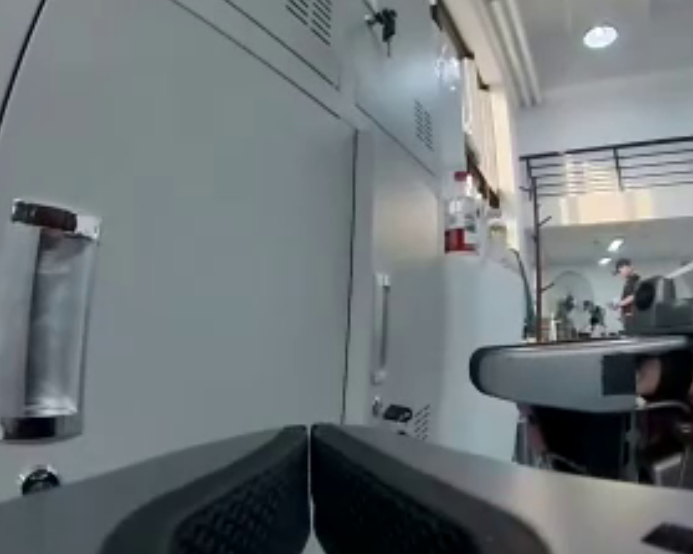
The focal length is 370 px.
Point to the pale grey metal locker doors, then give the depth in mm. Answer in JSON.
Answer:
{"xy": [207, 242], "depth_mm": 219}

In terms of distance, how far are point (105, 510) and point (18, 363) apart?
0.384 feet

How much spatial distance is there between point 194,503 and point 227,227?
0.623 feet

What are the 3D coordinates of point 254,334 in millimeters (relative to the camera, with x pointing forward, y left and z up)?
(253, 63, -40)

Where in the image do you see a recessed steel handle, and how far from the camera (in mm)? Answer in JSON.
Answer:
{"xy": [48, 324], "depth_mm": 139}

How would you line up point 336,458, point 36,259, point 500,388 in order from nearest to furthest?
point 336,458 < point 36,259 < point 500,388

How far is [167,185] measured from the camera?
0.194 metres

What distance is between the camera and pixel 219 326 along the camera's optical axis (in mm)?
227

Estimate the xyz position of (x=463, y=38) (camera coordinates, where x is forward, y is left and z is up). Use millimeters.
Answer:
(4713, -1737, 3346)

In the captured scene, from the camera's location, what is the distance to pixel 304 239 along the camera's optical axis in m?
0.302

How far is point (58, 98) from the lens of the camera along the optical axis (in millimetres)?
137

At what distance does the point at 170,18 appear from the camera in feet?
0.613

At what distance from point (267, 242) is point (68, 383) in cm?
15.9

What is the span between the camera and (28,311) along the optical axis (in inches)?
5.15

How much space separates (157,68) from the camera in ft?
0.600

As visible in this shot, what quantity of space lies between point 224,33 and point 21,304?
21.9 cm

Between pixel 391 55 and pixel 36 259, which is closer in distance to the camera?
pixel 36 259

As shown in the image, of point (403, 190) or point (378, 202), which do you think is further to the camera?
point (403, 190)

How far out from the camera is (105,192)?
0.533 feet
